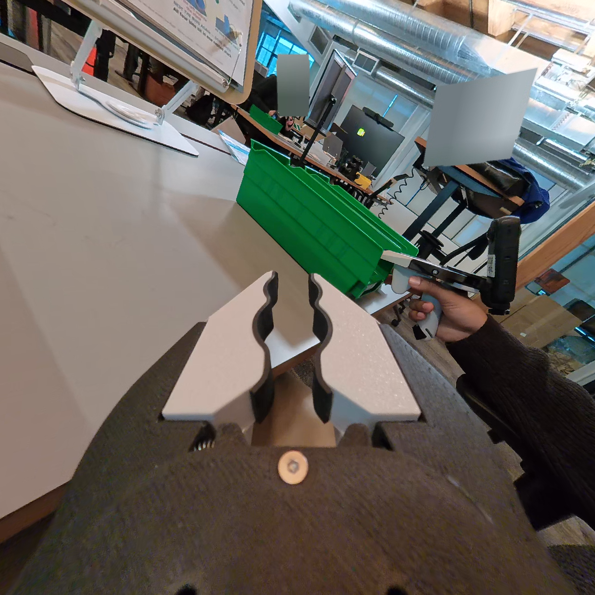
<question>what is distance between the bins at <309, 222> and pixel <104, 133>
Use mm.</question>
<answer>330</answer>
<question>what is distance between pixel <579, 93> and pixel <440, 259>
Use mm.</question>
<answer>2912</answer>
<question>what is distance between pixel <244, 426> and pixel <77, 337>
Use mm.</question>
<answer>141</answer>
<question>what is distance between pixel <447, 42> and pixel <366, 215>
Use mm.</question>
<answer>5391</answer>
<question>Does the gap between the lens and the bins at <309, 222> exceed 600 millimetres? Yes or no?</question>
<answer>No</answer>
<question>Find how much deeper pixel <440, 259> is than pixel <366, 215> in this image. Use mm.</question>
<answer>2092</answer>
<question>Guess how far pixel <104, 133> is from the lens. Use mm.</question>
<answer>370</answer>
